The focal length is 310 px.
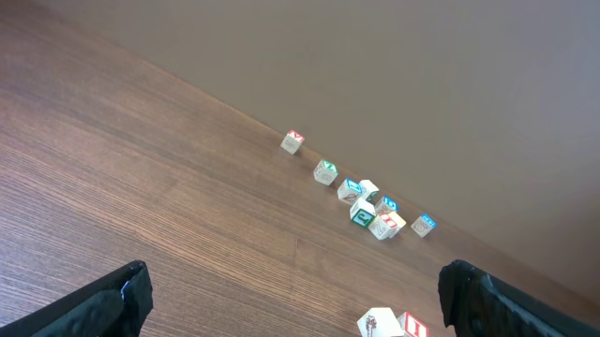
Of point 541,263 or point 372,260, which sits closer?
point 372,260

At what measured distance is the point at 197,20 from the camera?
0.539 m

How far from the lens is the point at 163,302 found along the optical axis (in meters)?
0.240

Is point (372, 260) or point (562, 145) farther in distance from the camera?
point (562, 145)

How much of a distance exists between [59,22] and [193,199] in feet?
1.439

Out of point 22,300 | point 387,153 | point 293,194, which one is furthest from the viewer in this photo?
point 387,153

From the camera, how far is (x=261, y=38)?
548mm

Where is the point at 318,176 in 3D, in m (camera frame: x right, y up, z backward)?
(0.029, -0.012, -0.542)

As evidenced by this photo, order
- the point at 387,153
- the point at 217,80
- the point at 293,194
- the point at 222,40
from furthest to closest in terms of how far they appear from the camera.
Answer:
the point at 387,153 → the point at 217,80 → the point at 222,40 → the point at 293,194

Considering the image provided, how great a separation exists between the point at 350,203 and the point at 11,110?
460mm

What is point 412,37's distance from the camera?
1.740 feet

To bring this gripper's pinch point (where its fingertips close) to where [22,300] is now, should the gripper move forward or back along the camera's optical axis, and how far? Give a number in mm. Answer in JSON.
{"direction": "forward", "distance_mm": 100}

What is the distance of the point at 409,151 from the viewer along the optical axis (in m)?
0.637

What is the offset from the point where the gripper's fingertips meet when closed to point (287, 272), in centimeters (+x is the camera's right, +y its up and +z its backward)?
(-1.5, -8.0, -23.7)

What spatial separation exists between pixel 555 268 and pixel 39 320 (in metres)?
1.020

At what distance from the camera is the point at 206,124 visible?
49.9 cm

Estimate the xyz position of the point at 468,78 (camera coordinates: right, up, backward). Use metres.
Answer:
(0.307, 0.169, -0.558)

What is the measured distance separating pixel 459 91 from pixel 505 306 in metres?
0.589

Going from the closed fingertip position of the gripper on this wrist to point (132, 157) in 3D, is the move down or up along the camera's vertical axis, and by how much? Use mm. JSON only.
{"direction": "up", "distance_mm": 47}

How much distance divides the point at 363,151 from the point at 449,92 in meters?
0.197

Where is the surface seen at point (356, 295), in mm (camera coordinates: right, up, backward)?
(65, -150, -361)

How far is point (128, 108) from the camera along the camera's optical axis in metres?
0.421

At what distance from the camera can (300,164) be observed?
55.8cm

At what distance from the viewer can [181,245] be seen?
0.290 m

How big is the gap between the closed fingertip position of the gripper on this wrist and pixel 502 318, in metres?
0.054

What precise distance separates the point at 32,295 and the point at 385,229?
16.69 inches

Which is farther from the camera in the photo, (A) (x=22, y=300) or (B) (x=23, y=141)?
(B) (x=23, y=141)
